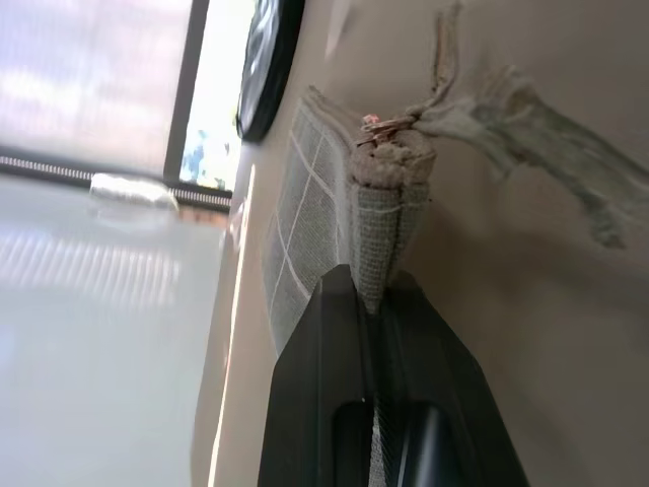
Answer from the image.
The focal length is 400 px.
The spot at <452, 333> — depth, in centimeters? 6.9 centimeters
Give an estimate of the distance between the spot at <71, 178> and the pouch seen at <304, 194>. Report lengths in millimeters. 748 millimeters
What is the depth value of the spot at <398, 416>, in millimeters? 63 millimeters
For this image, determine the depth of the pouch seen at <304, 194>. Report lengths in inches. 6.8 inches
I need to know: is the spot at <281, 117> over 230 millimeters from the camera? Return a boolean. true
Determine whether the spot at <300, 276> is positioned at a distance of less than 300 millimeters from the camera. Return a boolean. true
